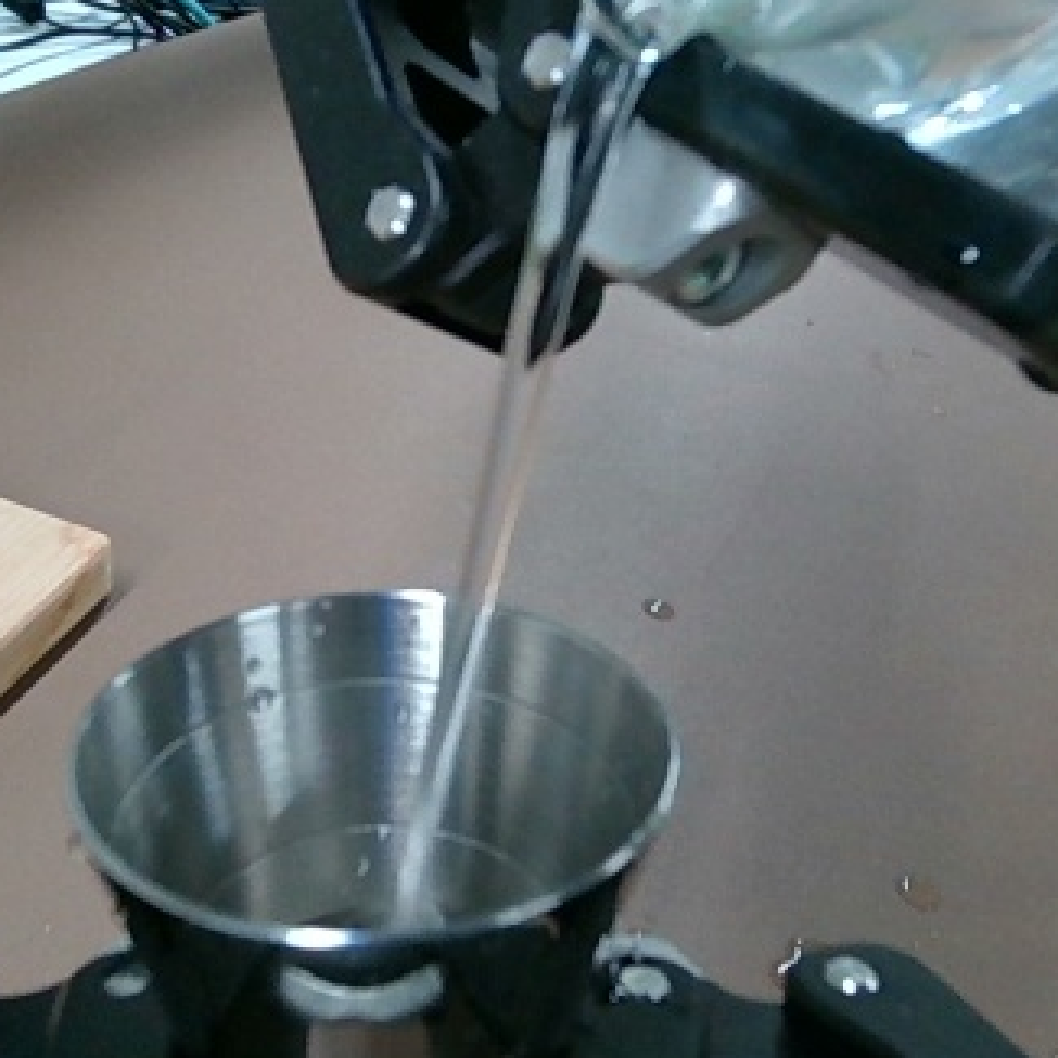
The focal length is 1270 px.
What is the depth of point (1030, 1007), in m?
0.28
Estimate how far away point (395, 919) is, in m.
0.13
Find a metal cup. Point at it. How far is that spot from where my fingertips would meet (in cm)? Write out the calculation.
Where the fingertips would meet: pixel (407, 881), depth ≈ 16.4 cm
Metal cup: pixel (369, 1007), depth ≈ 8.9 cm
Forward = object depth - fingertip depth = 8.9 - 16.4 = -7.5 cm
Right of the fingertips ≈ 0.2 cm
Down from the fingertips ≈ -1.9 cm
Distance = √(forward² + right² + down²) = √((-7.5)² + 0.2² + (-1.9)²) = 7.7 cm
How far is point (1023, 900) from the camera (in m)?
0.30
